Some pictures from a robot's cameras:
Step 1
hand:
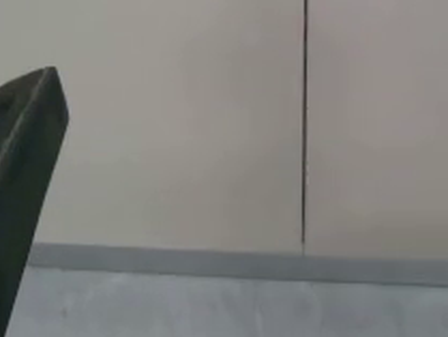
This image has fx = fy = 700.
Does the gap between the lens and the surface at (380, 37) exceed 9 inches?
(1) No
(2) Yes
(2) Yes
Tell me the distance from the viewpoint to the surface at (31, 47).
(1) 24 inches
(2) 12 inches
(1) 24 inches
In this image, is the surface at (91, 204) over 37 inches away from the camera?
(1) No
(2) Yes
(1) No
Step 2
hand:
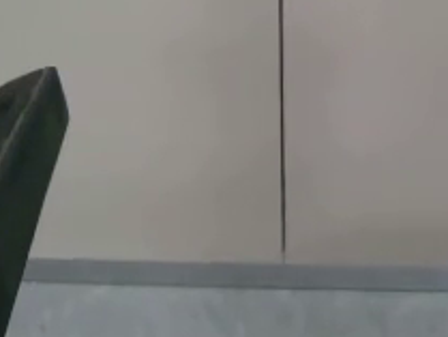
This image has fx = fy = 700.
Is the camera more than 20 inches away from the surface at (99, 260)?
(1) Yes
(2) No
(1) Yes
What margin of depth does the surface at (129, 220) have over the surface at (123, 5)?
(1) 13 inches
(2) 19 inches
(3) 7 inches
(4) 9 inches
(3) 7 inches
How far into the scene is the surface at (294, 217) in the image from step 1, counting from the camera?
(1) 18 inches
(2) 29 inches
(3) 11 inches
(2) 29 inches
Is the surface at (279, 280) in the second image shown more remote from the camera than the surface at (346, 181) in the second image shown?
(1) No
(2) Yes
(2) Yes
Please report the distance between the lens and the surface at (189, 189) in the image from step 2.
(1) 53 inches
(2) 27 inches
(2) 27 inches
